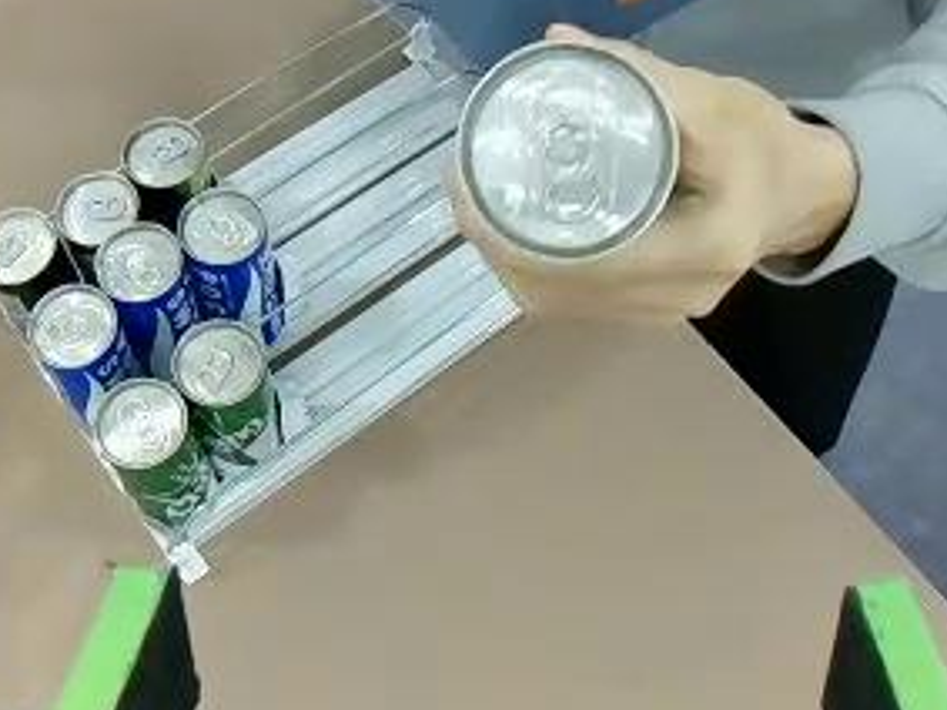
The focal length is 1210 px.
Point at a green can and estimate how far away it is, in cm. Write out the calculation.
Location: (145, 440)
Edge pixels: (119, 477), (193, 430)
Size in pixels = √((193 − 119)² + (477 − 430)²) = 88 px
Physical size ≈ 4.8 cm
Distance = focal length × physical size / size in pixels = 1210 × 4.8 / 88 = 66.0 cm
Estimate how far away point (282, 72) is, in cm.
90.8
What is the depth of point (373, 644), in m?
0.716
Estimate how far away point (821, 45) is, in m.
0.727
